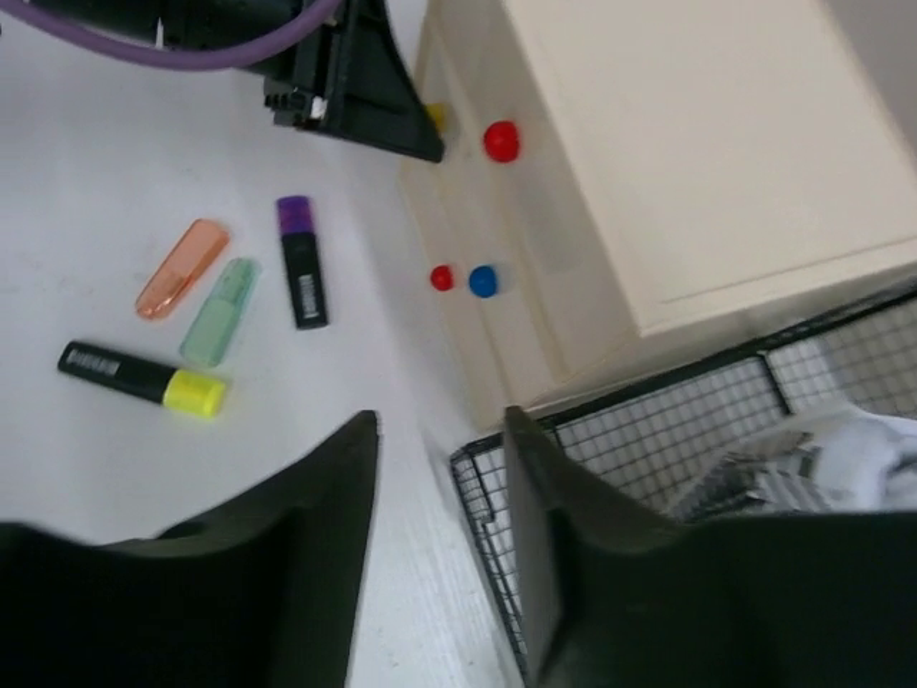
After spinning the image a full circle, would the purple-capped black highlighter seen at <297, 230> lie right or left of centre?
A. right B. left
B.
If the image were cropped to keep only x < width / 2, would the yellow cap seen at <192, 393> be cut out?
A. yes B. no
B.
If the purple-capped black highlighter seen at <297, 230> were shoved straight away from the blue knob, which way would it slide in the camera's view, right or left?
A. right B. left
B.
To guide a person at the camera from the orange highlighter seen at <195, 251> to the blue knob, do I say go right or left?
A. left B. right
B.
Are both of these false from the camera's view: 'the yellow cap seen at <192, 393> is left of the gripper' and 'the gripper is right of the yellow cap seen at <192, 393>'?
A. yes B. no
B.
With x increasing rightward, is the step dx from the image centre to the orange highlighter seen at <195, 251> positive?
A. no B. yes
A.
